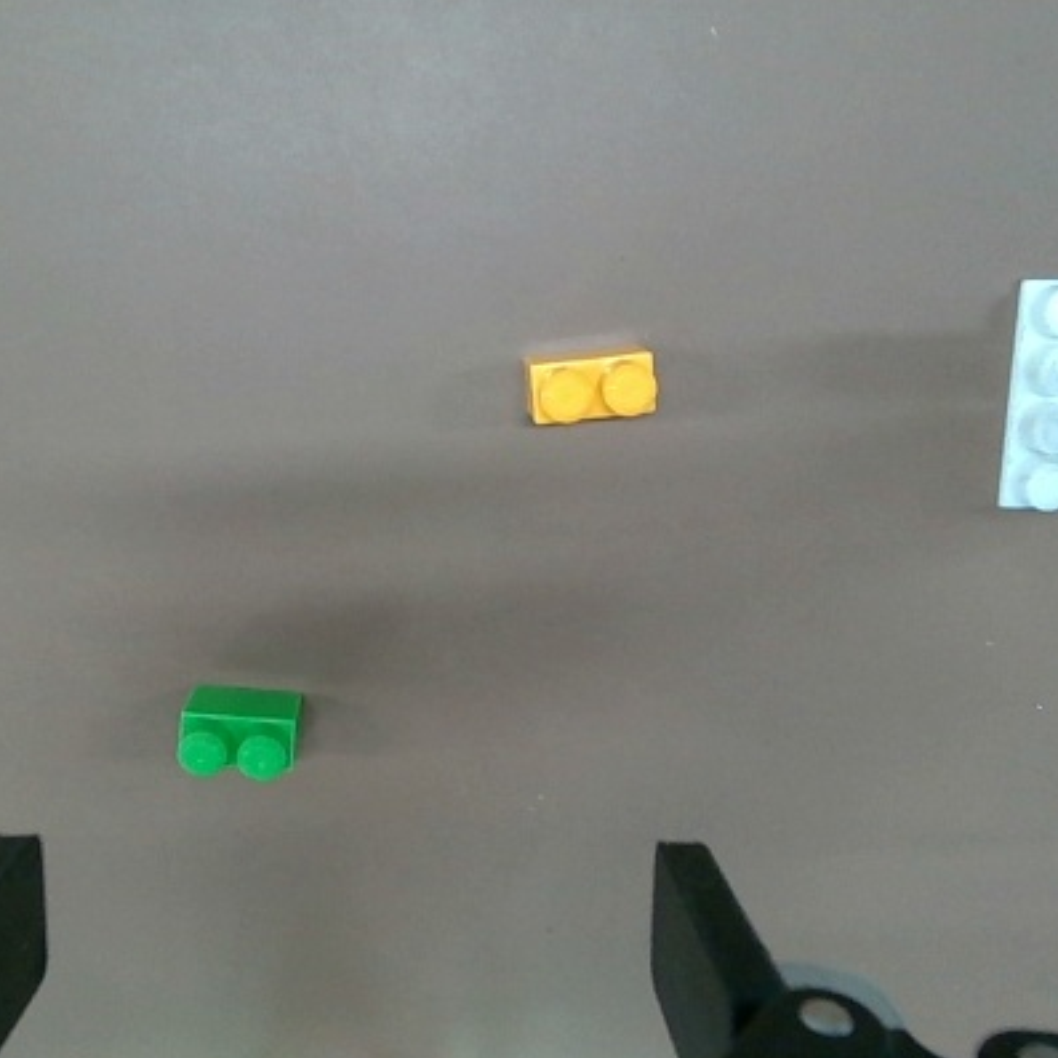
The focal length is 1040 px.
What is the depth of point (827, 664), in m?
0.603
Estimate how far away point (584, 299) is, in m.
0.553
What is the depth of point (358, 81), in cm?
52.6
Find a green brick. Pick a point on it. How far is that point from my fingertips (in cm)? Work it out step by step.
Where the fingertips would meet: at (353, 863), depth ≈ 16.4 cm
Green brick: at (241, 728), depth ≈ 56.8 cm
Forward = object depth - fingertip depth = 56.8 - 16.4 = 40.4 cm
Right of the fingertips ≈ -8.7 cm
Down from the fingertips ≈ 7.9 cm
Total distance = √(forward² + right² + down²) = √(40.4² + (-8.7)² + 7.9²) = 42.1 cm
